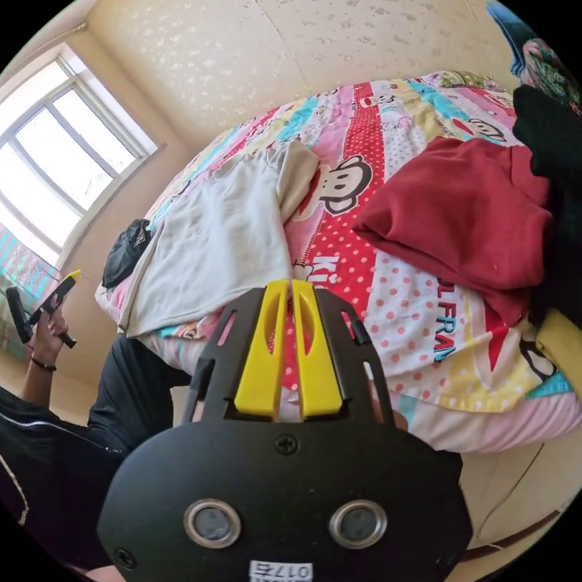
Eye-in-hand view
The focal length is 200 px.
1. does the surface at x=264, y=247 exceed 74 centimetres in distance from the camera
no
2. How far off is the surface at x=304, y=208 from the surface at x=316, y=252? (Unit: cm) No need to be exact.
about 14 centimetres
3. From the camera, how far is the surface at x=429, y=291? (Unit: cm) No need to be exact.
about 21 centimetres
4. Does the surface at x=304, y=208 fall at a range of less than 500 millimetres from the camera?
yes
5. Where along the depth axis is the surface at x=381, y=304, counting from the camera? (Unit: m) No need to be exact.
about 0.22 metres
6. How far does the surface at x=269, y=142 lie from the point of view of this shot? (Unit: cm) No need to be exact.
about 71 centimetres
